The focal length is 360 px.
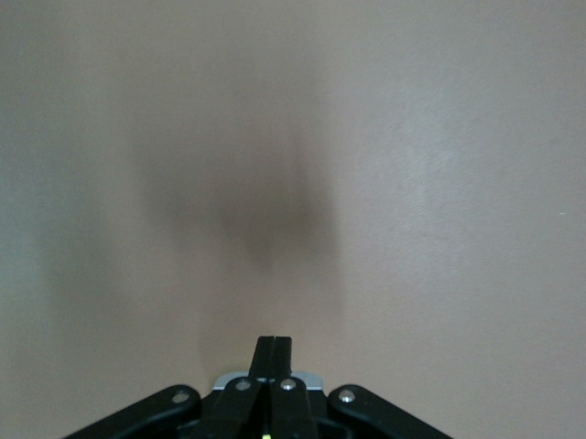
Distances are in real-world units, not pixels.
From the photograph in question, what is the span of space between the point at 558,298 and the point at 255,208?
19.9cm

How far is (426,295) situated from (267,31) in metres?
0.19

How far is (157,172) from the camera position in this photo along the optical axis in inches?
8.99

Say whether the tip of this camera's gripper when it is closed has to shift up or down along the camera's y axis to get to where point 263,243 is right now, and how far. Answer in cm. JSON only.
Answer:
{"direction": "up", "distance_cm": 4.9}

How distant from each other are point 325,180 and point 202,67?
0.10 meters

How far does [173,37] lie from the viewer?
21.3 centimetres

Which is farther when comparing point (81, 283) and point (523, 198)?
point (81, 283)

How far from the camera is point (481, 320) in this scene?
229 mm

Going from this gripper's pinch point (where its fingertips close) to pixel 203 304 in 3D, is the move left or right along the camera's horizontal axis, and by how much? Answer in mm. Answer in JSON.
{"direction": "left", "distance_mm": 53}

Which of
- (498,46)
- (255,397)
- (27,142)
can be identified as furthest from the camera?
(27,142)

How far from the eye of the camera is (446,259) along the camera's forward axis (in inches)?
8.79

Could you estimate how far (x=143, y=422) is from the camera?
9.8 cm

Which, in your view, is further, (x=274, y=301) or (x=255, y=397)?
(x=274, y=301)

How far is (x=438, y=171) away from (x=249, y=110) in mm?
121

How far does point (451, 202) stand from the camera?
217mm

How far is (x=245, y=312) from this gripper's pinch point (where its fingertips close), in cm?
8.2

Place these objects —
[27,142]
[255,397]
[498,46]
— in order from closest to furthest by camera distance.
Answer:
[255,397] < [498,46] < [27,142]

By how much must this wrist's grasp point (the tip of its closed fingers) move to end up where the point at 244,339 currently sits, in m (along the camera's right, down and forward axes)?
(-0.026, 0.019, 0.083)

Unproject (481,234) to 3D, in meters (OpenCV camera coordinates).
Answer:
(0.115, 0.007, 0.218)

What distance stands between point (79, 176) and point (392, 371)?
0.25 metres

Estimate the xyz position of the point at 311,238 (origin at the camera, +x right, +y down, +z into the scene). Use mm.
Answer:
(10, 10, 229)

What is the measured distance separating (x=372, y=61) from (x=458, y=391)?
222mm

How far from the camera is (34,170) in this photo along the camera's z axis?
235 mm

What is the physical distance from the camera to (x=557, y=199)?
21.0cm

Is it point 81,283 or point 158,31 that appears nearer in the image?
point 158,31

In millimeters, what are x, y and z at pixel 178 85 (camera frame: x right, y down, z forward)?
(-73, -85, 218)

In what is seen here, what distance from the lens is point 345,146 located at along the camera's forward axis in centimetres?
21.6
